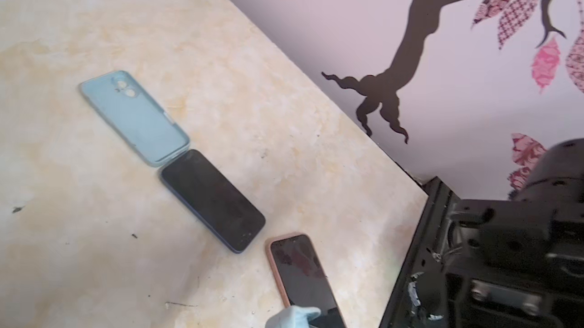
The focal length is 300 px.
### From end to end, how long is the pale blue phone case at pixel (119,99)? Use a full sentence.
Taking its longest dimension, the pale blue phone case at pixel (119,99) measures about 15.6 centimeters.

